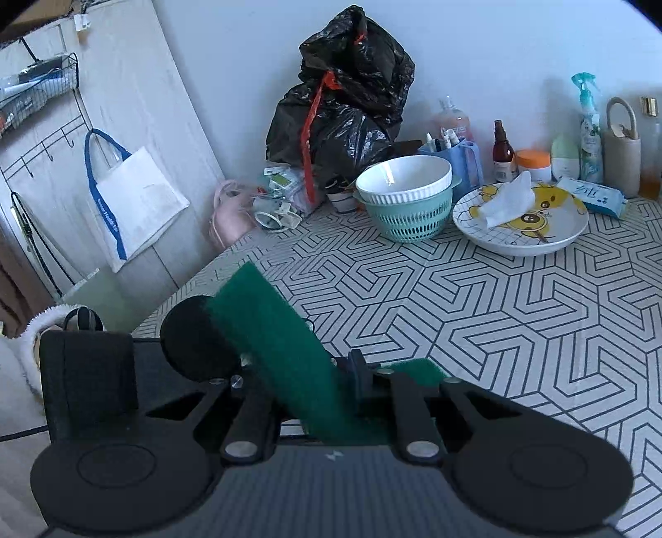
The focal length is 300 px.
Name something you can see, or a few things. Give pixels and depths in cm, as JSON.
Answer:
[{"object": "teal colander", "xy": [407, 215], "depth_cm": 39.9}, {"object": "black rubbish bag", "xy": [343, 99], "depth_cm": 53.6}, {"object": "cartoon plate", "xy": [521, 215], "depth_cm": 39.7}]

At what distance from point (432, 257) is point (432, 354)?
17.1 cm

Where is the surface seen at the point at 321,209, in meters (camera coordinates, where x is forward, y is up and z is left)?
(0.715, 0.182, 0.025)

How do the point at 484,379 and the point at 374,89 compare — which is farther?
the point at 374,89

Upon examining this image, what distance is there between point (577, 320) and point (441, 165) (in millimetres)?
299

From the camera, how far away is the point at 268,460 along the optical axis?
0.052 m

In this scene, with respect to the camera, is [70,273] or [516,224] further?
[70,273]

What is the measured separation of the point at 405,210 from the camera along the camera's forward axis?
15.50 inches

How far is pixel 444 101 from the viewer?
48.5 cm

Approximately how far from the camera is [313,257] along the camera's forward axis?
1.752 feet

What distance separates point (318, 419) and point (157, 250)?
3.289 ft

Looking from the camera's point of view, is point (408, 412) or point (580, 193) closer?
point (408, 412)

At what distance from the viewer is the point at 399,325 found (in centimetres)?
33.7

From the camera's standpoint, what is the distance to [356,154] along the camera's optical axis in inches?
21.26

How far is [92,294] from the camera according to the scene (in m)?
0.656

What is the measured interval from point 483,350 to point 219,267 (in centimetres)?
56.2

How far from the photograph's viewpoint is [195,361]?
13.7 centimetres

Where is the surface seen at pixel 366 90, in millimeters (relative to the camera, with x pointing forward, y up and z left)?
(511, 381, -66)
